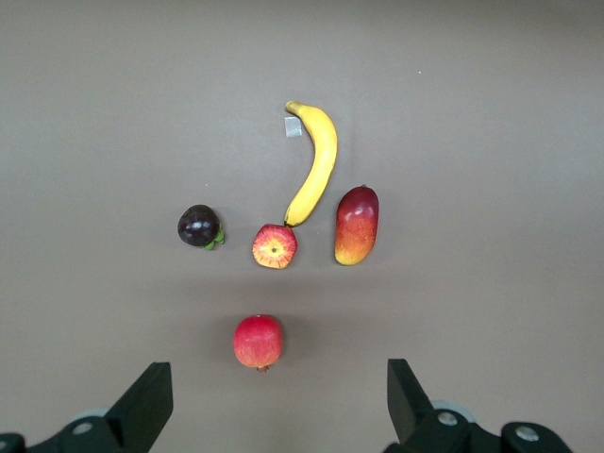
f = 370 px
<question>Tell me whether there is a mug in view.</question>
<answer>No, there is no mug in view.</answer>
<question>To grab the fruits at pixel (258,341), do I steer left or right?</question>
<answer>left</answer>
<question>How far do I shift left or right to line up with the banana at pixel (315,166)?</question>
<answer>right 2.6 cm</answer>
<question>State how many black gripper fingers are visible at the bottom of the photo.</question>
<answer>Two</answer>
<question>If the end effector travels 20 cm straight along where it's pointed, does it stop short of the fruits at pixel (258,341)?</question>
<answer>yes</answer>
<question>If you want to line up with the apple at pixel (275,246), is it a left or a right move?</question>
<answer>left</answer>
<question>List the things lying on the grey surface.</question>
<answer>Banana, apple, mango, dark purple fruit, round red fruit, small grey square</answer>
